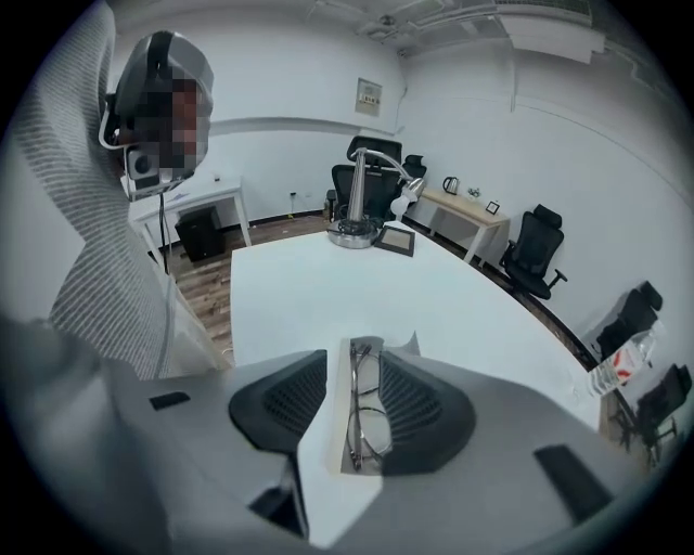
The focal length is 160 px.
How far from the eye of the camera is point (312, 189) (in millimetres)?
2419

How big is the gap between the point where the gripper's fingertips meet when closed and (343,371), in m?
0.11

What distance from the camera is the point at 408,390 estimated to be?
2.83 inches

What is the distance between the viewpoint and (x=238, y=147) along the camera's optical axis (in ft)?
4.94

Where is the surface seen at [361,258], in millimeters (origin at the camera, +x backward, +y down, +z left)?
(-429, -38, -30)

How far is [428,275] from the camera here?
391 mm

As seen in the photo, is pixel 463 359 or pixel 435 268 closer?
pixel 463 359

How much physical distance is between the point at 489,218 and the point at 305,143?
7.972 feet

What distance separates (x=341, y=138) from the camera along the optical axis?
2.08 meters

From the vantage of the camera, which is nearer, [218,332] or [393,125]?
[218,332]

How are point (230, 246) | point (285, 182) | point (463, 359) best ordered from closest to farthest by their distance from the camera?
point (463, 359)
point (230, 246)
point (285, 182)

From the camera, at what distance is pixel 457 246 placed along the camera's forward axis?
7.303 ft

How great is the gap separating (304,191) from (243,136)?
1178mm

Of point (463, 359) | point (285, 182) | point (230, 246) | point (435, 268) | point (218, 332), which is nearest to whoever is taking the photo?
point (463, 359)

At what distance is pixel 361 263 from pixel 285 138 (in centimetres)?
240.5

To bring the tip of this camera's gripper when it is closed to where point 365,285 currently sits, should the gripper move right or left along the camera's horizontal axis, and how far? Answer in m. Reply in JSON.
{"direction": "right", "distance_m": 0.041}

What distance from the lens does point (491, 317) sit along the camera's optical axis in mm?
291

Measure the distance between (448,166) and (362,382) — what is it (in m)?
2.71

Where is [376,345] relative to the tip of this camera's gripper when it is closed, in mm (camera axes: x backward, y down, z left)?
(-119, 53, -46)

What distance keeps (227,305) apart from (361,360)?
1411 millimetres

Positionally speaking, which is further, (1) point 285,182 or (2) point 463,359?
(1) point 285,182

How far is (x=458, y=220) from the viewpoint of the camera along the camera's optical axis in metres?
2.10

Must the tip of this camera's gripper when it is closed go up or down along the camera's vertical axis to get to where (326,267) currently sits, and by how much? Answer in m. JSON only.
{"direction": "up", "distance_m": 0.067}

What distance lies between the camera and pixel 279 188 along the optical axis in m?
2.13

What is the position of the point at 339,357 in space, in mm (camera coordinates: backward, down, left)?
(-205, 114, 14)

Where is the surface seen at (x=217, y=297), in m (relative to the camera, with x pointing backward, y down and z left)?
(-1.195, 0.217, 1.171)

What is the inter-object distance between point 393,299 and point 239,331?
0.29 m
